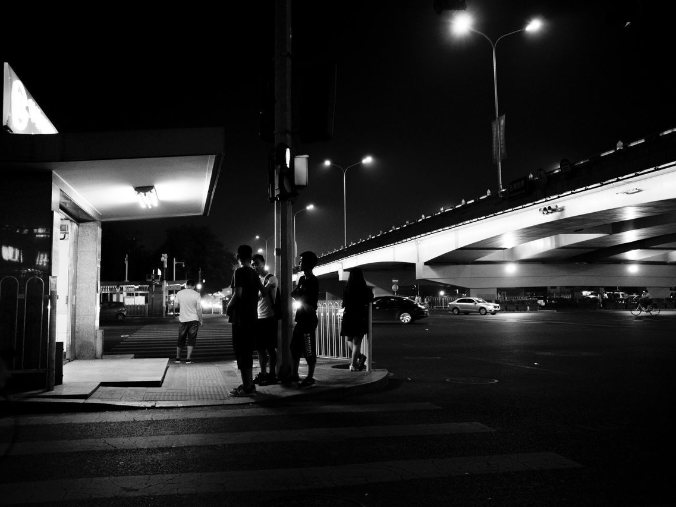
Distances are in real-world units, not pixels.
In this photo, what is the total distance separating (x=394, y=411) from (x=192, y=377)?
4359mm

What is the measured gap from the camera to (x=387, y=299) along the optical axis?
1279 inches

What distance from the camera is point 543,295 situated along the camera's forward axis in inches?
3107

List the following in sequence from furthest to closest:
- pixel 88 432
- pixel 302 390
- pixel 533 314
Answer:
1. pixel 533 314
2. pixel 302 390
3. pixel 88 432

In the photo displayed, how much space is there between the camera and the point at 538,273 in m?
63.6

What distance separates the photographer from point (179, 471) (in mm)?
4499

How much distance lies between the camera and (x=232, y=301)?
7.87 m

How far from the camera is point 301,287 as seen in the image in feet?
28.4

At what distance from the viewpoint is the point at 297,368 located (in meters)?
9.13

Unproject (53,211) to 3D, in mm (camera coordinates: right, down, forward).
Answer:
(-4300, -629, 8719)

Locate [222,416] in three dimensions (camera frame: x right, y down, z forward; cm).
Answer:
(-133, 186, 666)

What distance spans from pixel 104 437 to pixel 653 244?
57713 millimetres

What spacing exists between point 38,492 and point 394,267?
2645 inches

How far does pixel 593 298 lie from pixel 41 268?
64.1 meters

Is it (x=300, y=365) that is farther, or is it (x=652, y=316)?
(x=652, y=316)

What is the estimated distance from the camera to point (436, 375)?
10.6 metres

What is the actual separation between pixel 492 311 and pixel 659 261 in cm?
3122

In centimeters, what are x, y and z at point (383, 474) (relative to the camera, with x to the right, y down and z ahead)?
(34, 168, 446)

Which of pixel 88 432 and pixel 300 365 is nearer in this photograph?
pixel 88 432

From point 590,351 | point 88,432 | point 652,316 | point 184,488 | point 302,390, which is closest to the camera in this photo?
point 184,488

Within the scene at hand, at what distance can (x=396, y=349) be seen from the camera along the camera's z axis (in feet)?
54.4

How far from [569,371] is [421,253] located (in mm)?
42080

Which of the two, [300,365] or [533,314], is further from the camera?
[533,314]
